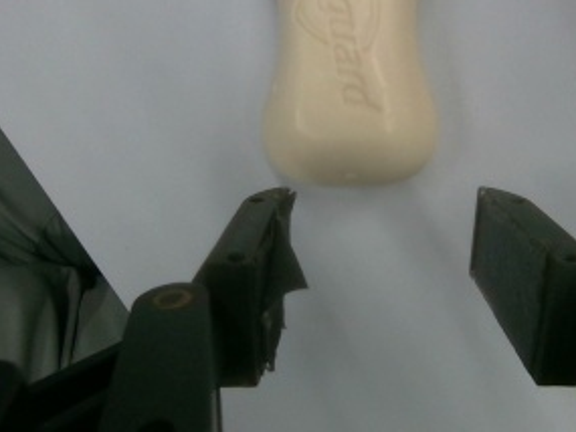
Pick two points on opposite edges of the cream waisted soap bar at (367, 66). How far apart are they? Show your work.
True span ≈ 4.1 cm
Edge pixels: (277, 66), (421, 66)
Apparent span = 421 − 277 = 144 px
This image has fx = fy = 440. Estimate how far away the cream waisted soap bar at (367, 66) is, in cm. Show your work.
Distance = focal length × true span / apparent span = 440 × 4.1 / 144 = 12.5 cm
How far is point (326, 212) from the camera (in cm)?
15.2
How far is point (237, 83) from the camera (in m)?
0.15
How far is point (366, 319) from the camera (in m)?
0.15
